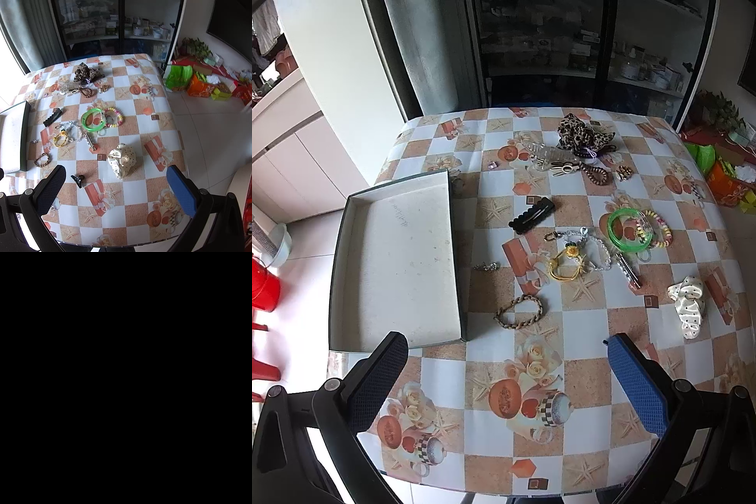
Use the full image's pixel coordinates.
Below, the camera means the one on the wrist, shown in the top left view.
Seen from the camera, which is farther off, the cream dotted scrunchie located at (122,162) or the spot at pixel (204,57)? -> the spot at pixel (204,57)
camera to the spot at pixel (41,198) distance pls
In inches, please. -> ~2.2 in
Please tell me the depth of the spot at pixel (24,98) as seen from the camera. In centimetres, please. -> ~39.9 cm
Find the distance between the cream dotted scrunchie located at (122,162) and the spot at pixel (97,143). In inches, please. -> ~4.1 in
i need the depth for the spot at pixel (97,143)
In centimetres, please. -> ~33.1 cm
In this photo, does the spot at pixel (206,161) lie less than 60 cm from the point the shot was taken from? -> no
